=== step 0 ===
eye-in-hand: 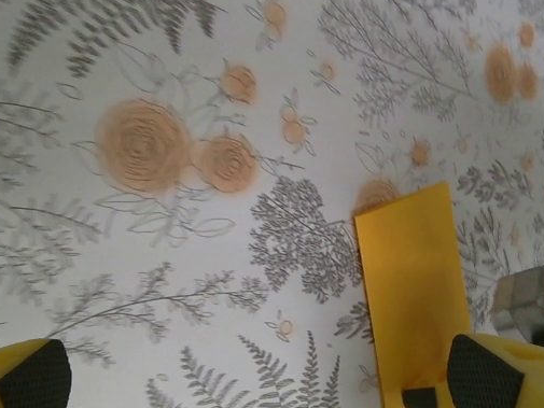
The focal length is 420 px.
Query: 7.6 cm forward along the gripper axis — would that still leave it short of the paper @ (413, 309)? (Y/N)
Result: Y
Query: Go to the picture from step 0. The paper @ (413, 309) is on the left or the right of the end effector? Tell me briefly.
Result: From what I can see, right.
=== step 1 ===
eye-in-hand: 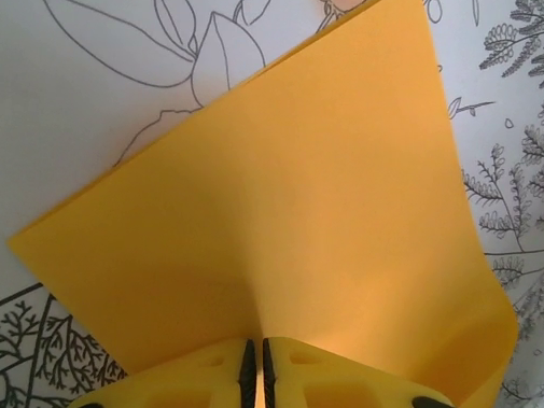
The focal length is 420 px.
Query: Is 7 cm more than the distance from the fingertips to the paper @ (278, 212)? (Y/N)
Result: Y
